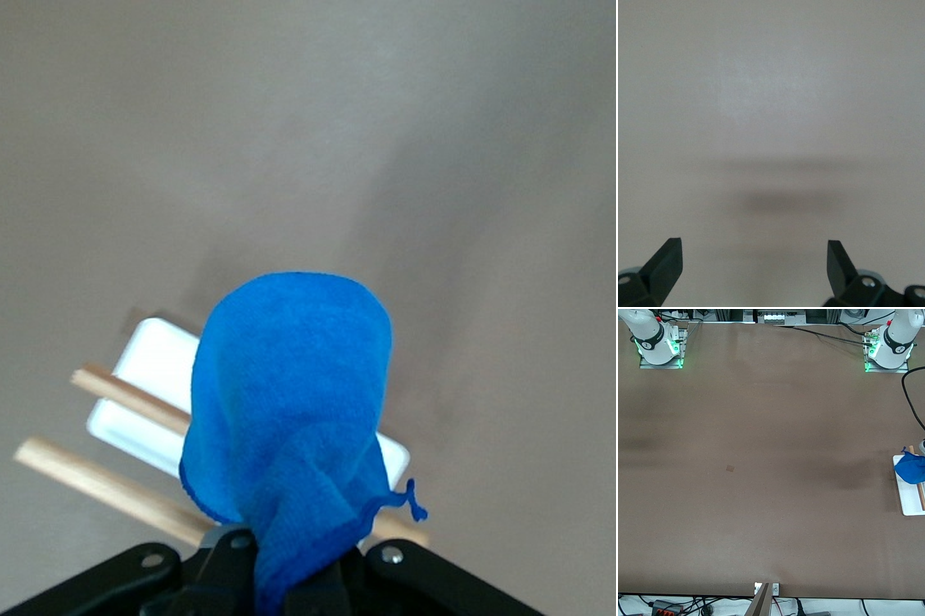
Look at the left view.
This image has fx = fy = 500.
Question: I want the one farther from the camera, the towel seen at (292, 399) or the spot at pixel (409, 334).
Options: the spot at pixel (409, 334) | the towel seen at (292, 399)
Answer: the spot at pixel (409, 334)

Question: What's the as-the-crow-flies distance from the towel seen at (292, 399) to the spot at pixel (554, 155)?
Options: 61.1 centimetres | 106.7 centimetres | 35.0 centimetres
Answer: 35.0 centimetres

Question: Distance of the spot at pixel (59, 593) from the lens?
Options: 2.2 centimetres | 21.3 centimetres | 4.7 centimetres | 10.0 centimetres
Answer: 10.0 centimetres

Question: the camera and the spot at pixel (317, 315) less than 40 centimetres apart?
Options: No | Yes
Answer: Yes

